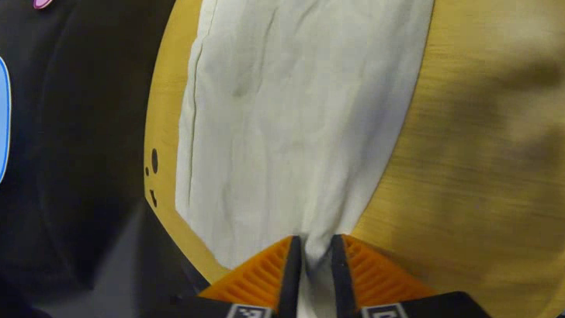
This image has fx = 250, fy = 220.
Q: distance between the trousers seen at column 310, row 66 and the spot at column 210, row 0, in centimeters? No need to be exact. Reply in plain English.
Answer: Roughly 24 centimetres in a straight line.
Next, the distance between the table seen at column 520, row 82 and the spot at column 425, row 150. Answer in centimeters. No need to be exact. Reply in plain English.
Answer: Roughly 6 centimetres in a straight line.
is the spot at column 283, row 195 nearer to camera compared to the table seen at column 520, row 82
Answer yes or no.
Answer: No
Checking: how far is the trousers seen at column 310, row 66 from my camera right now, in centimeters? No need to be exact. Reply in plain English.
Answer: Roughly 14 centimetres from the viewpoint.
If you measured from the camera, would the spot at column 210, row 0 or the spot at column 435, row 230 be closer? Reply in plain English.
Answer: I'd say the spot at column 435, row 230.
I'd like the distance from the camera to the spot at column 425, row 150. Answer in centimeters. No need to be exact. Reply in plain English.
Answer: About 10 centimetres from the camera.
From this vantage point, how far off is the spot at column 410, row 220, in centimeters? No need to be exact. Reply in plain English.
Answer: Depth: 11 centimetres.
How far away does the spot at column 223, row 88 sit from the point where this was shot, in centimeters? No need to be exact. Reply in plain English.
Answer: Approximately 22 centimetres.
